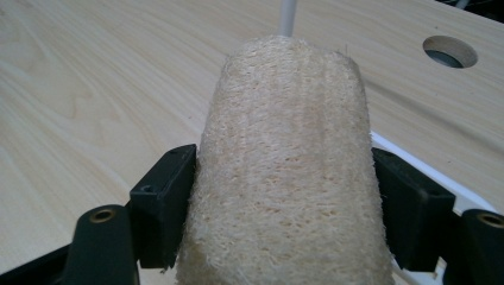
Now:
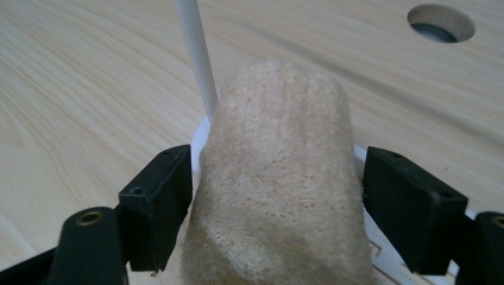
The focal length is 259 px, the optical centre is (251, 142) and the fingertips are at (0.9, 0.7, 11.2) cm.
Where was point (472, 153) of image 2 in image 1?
[470, 152]
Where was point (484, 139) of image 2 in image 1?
[480, 143]
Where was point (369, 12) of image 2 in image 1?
[391, 38]
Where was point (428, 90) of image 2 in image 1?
[437, 103]
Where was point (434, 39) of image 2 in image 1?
[444, 64]
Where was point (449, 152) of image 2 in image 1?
[452, 150]
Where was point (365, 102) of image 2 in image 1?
[387, 108]
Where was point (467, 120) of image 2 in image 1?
[467, 128]
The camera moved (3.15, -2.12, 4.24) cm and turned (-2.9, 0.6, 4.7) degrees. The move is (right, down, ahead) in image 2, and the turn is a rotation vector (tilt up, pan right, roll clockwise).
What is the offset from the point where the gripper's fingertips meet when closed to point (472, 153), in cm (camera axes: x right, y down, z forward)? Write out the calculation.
Same point in image 1: (470, 152)
Lens distortion: small
With the camera's turn undone = (470, 152) rotated by (2.9, -0.6, -4.7) degrees = (465, 121)
Shift in y = 121 − 153 = -32 px
Pixels from centre = 121 − 142 = -21 px
Depth = (focal length × move down − pixels from centre × move ahead) / shift = (259 × (-2.12) − (-21) × 4.24) / (-32) = (-549.08 − (-89.04)) / (-32) = -460.04 / (-32) = 14.4 cm
Right of the camera = (x − centre x) × depth / focal length = (472 − 251) × 14.4 / 259 = 12.3 cm
Down from the camera = (y − centre y) × depth / focal length = (153 − 142) × 14.4 / 259 = 0.6 cm
Offset = (right, down, depth) − fingertips = (12.3, 0.6, 14.4) − (0.9, 0.7, 11.2) = (11.4, -0.1, 3.2) cm
Between the fingers? no
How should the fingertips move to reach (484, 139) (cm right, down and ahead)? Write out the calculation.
Same point in image 1: (480, 143)
Lens distortion: small
With the camera's turn undone = (480, 143) rotated by (2.9, -0.6, -4.7) degrees = (475, 111)
Shift in y = 111 − 139 = -28 px
Pixels from centre = 111 − 142 = -31 px
Depth = (focal length × move down − pixels from centre × move ahead) / shift = (259 × (-2.12) − (-31) × 4.24) / (-28) = (-549.08 − (-131.44)) / (-28) = -417.64 / (-28) = 14.9 cm
Right of the camera = (x − centre x) × depth / focal length = (484 − 251) × 14.9 / 259 = 13.4 cm
Down from the camera = (y − centre y) × depth / focal length = (139 − 142) × 14.9 / 259 = -0.2 cm
Offset = (right, down, depth) − fingertips = (13.4, -0.2, 14.9) − (0.9, 0.7, 11.2) = (12.5, -0.9, 3.7) cm
Between the fingers? no
